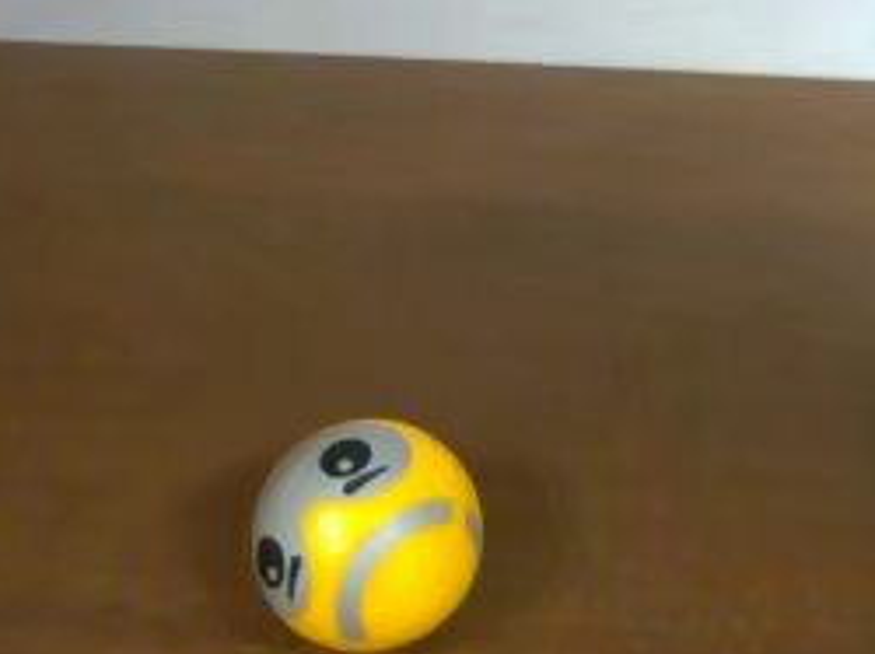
| the yellow toy at (369, 512) grasp width (centimeters) | 5.7 |
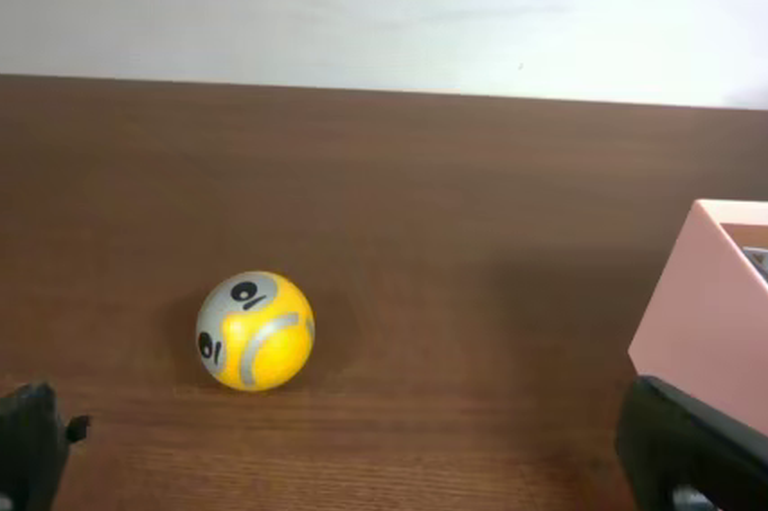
| the yellow ball at (256, 319) grasp width (centimeters) | 5.7 |
